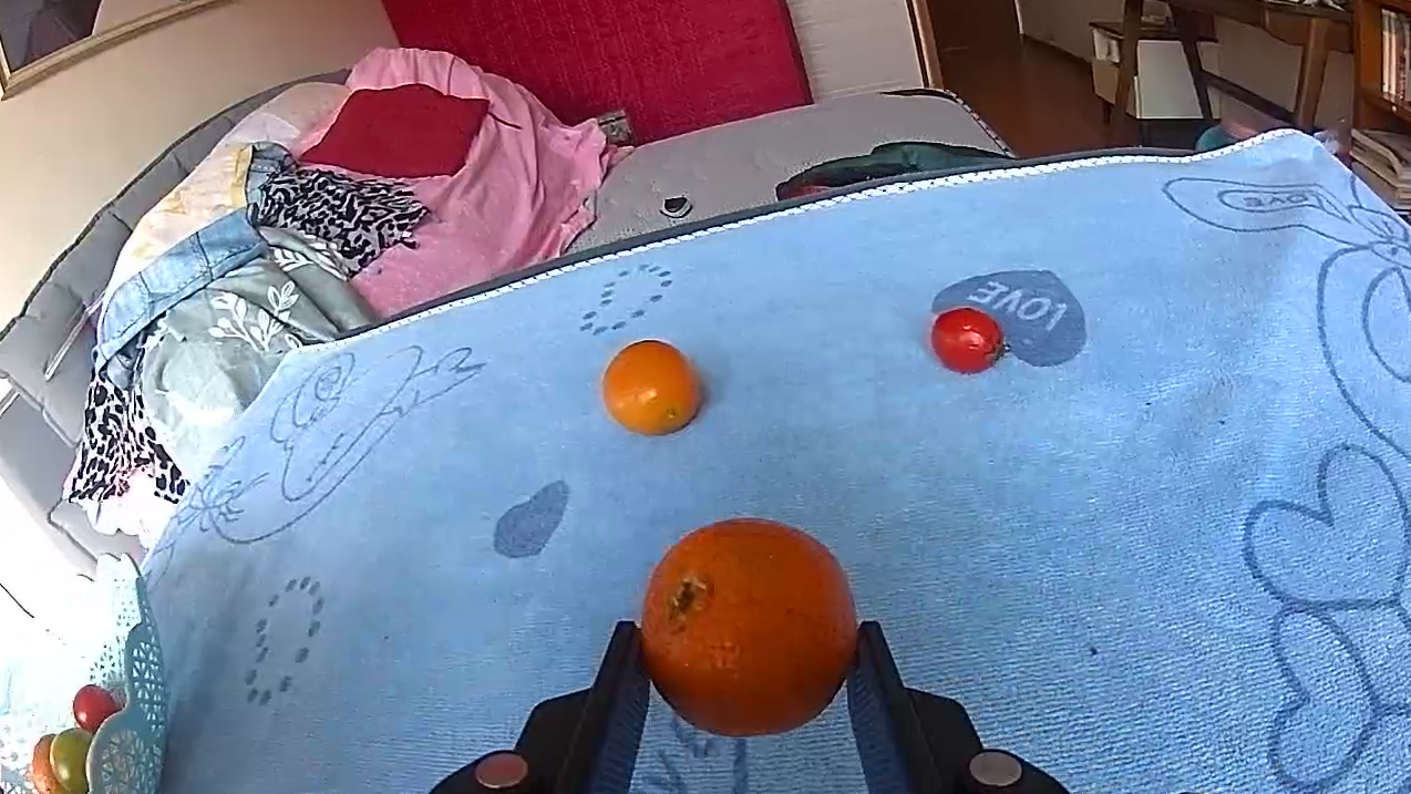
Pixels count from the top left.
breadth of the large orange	4 cm.
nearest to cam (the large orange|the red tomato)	The large orange.
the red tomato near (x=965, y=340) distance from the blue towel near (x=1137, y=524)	9 cm.
